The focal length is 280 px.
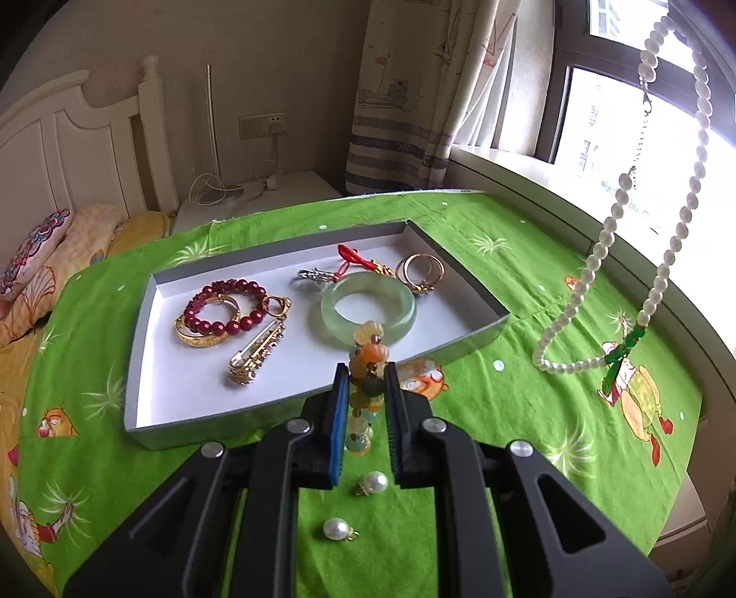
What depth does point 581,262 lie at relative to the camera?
1.164ft

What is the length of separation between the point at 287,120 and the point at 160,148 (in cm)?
46.1

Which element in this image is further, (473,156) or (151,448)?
(473,156)

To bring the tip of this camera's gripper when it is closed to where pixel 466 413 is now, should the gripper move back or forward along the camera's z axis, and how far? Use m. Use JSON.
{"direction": "forward", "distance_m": 0.050}

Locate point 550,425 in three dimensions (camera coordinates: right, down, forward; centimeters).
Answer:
(14.1, 9.4, 16.8)

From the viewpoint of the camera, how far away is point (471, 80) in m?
0.424

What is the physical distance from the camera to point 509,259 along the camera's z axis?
332 mm

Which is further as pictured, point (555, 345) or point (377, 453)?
point (555, 345)

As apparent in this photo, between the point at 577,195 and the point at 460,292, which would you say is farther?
the point at 577,195

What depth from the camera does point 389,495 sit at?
0.452 ft

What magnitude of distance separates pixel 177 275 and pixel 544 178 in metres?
0.681

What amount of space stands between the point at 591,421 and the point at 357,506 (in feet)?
0.646

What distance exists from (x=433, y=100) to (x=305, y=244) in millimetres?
618

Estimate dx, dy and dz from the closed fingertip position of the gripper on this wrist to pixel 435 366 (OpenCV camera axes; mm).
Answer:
(52, 13, 73)

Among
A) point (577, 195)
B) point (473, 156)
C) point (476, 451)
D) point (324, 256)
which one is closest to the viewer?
point (476, 451)

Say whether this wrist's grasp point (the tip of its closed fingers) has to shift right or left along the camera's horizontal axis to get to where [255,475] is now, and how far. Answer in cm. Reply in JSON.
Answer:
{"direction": "left", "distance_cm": 2.5}

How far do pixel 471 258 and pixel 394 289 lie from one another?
13.9cm

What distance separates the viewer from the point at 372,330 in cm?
14.5

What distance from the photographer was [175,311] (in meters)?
0.222

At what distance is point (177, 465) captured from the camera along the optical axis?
13.2cm

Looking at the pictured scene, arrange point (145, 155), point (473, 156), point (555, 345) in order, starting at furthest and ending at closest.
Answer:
point (145, 155), point (473, 156), point (555, 345)

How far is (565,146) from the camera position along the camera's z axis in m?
0.669

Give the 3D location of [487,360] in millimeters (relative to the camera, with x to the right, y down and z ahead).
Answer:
(100, 48, 216)

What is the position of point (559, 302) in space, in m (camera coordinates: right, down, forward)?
(0.224, 0.000, 0.276)

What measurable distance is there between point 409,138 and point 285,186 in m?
0.429

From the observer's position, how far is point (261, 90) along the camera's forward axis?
0.719m

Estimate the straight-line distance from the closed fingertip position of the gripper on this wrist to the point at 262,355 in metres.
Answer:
0.100
